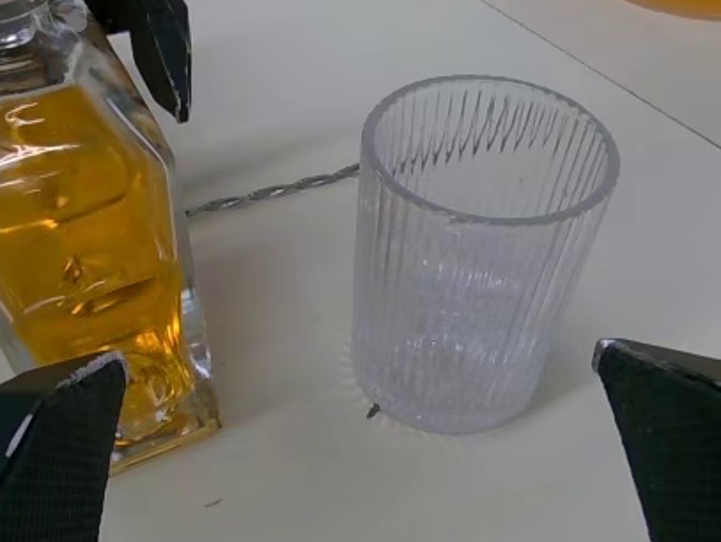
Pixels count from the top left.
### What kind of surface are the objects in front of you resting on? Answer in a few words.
A smooth white tabletop

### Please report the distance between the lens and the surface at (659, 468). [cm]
9.0

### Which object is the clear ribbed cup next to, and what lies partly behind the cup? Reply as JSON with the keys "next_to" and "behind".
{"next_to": "glass bottle of amber liquid", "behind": "twisted metal rod"}

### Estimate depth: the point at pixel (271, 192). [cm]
31.4

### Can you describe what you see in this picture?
A clear ribbed cup stands on a white surface beside a glass bottle of amber liquid, with a twisted metal rod behind the cup and dark gripper fingers at the edges.

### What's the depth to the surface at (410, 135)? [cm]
21.0

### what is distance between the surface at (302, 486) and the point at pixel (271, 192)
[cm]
14.6

